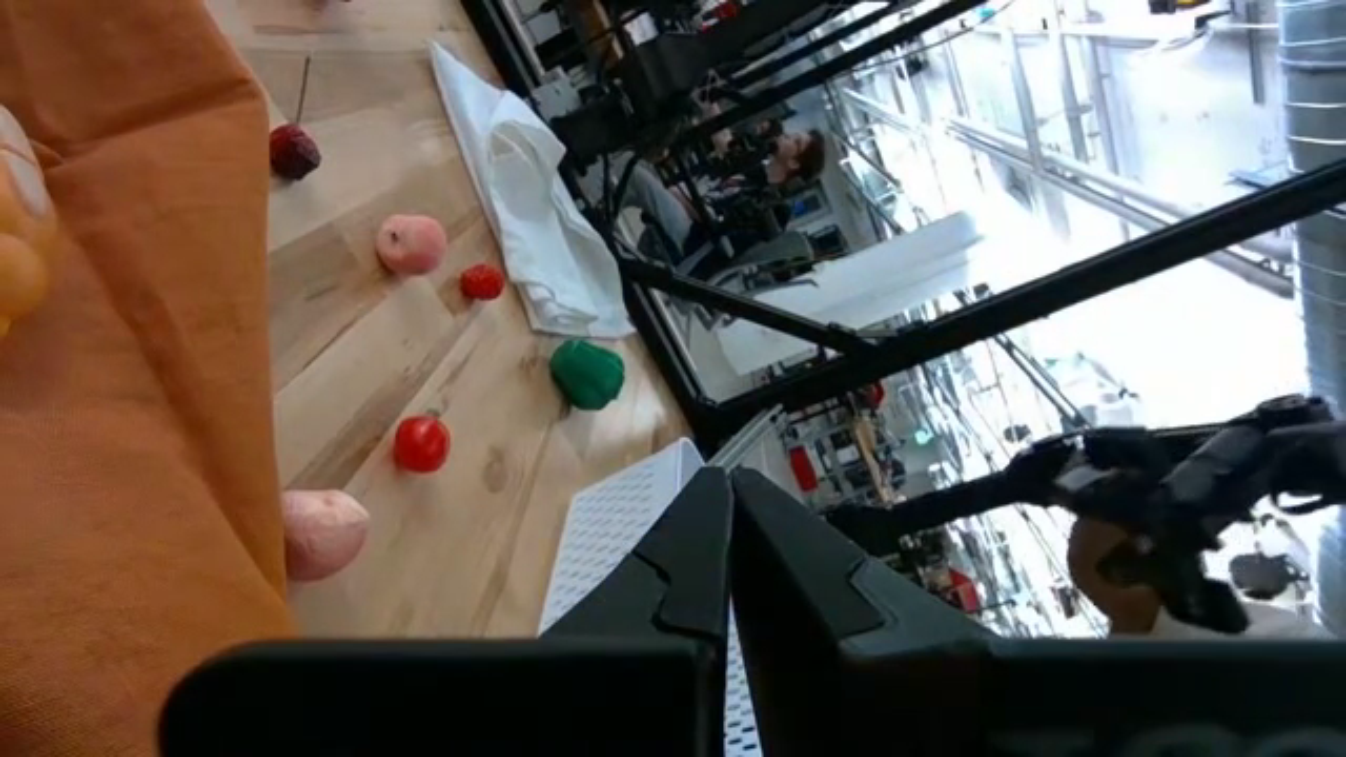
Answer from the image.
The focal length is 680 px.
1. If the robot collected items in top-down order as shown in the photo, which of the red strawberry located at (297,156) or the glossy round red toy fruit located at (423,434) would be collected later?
the glossy round red toy fruit
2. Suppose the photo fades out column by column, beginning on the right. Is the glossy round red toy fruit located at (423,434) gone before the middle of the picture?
no
